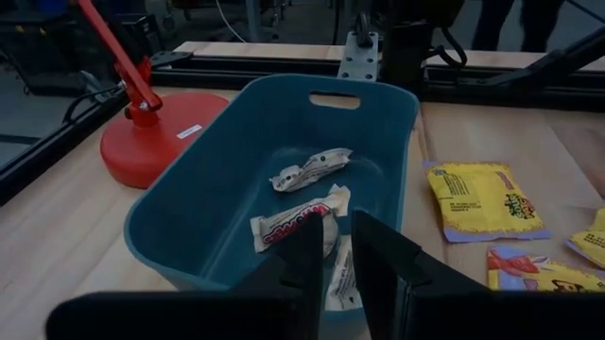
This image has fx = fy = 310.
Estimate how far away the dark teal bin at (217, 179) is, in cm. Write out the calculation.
Real size ≈ 20.5 cm
Edge pixels: (125, 226), (413, 123)
Size in the image = sqrt((413 - 125)^2 + (226 - 123)^2) = 306 px
Depth = focal length * real size / size in the image = 310 * 20.5 / 306 = 20.8 cm
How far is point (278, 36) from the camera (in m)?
2.911
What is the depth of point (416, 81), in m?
0.379
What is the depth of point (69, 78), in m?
2.178
